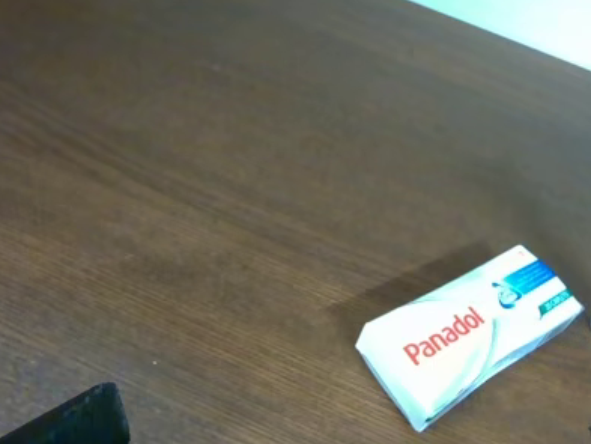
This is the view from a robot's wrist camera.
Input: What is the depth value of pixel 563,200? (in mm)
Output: 353
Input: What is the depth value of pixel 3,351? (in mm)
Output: 229
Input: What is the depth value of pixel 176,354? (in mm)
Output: 236
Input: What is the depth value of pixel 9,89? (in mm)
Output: 351
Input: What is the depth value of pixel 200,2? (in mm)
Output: 476
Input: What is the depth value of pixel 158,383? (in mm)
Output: 227
